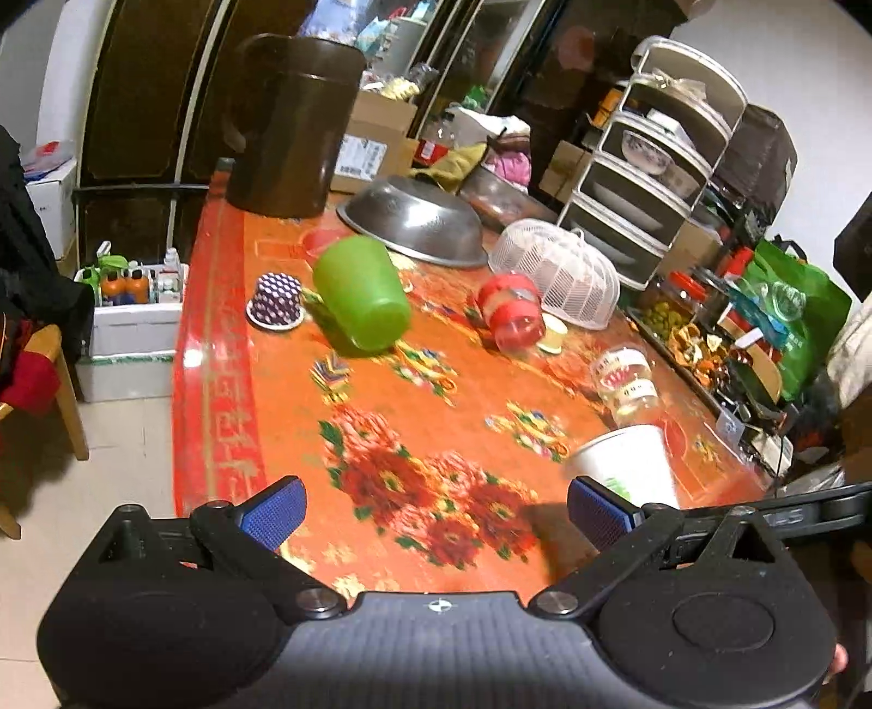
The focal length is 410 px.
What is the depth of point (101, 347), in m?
0.81
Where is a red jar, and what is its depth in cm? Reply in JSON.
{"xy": [513, 317], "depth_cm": 38.9}
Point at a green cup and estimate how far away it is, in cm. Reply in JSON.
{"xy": [363, 298], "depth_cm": 30.1}
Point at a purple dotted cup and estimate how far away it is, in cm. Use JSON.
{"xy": [276, 300], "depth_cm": 29.6}
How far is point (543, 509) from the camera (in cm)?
28.1
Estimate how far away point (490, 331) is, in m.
0.45
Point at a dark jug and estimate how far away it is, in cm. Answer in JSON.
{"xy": [289, 120], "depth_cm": 41.0}
